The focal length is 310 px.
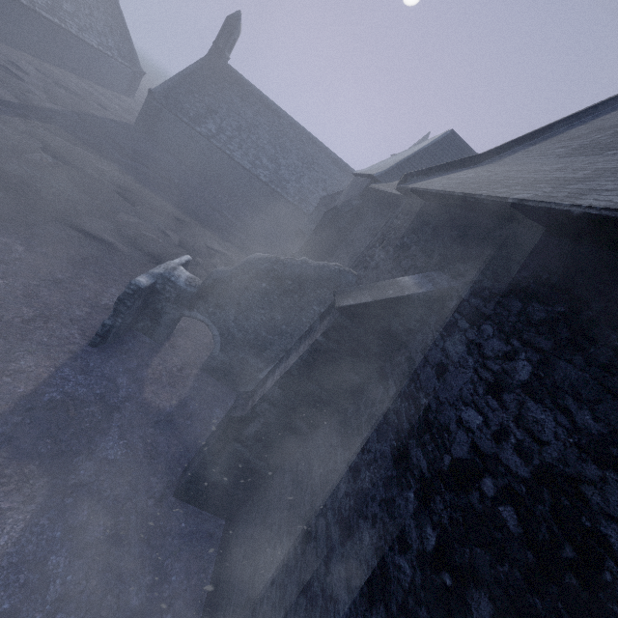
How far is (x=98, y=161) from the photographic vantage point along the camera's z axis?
15.7 m

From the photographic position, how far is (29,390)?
5.56 meters

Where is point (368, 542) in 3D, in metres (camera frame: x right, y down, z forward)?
(0.55, 2.15, 2.85)

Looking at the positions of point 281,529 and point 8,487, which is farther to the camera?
point 8,487

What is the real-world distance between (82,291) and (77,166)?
9.17 metres

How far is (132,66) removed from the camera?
113 ft

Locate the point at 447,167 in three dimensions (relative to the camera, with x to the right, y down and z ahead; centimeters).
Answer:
(341, -348, 761)

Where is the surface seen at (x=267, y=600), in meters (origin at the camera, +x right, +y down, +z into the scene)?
(-0.47, 3.36, 3.57)

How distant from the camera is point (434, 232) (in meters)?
5.42

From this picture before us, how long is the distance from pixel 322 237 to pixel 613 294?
13764 mm

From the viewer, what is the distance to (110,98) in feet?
95.7

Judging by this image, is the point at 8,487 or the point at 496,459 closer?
the point at 496,459

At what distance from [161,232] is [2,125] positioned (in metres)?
7.13

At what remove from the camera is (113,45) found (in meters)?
31.3

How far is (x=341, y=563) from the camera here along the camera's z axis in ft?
9.76

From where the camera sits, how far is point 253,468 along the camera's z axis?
536 cm

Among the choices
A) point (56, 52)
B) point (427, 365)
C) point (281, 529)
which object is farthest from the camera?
point (56, 52)

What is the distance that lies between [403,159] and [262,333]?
12706 mm

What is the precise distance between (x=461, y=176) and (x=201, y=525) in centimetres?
826

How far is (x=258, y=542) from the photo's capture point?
4469 millimetres

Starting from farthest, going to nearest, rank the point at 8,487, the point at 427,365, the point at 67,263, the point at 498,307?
the point at 67,263, the point at 8,487, the point at 427,365, the point at 498,307

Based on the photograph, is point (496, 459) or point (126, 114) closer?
point (496, 459)

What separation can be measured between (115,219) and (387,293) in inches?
484
